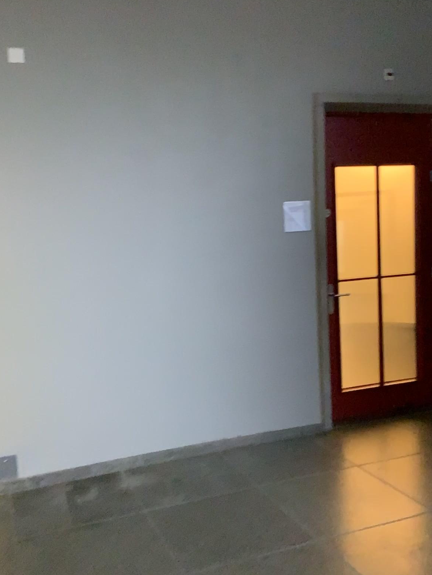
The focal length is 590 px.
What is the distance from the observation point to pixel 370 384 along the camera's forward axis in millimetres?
4834

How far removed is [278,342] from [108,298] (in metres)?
1.28

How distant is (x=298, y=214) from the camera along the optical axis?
4247 millimetres

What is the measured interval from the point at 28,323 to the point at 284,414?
1947 millimetres

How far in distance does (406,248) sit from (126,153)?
2434 millimetres

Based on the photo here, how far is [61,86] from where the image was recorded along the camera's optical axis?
3.58 meters

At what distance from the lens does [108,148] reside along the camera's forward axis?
3716 mm

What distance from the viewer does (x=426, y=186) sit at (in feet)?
15.6

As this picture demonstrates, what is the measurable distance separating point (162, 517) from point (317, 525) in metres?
0.82

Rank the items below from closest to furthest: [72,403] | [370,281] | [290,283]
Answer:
[72,403]
[290,283]
[370,281]

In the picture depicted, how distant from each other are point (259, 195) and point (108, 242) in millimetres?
1114

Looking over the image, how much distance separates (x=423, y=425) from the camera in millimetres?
4398

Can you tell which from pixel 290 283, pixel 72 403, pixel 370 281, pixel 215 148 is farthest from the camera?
pixel 370 281

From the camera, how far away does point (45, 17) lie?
351 centimetres

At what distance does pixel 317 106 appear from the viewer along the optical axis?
13.9 feet

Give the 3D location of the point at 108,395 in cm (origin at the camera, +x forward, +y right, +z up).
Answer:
(382, -70, -70)

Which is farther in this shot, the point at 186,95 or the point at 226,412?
the point at 226,412

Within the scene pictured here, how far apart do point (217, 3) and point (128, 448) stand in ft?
9.90

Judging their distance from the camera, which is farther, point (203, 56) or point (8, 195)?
point (203, 56)

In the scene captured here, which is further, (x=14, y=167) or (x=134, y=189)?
(x=134, y=189)

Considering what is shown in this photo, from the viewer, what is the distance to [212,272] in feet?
13.2

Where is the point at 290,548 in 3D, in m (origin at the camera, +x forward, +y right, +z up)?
(2.78, 0.35, -1.23)

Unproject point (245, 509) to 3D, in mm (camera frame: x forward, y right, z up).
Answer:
(3189, 160, -1204)
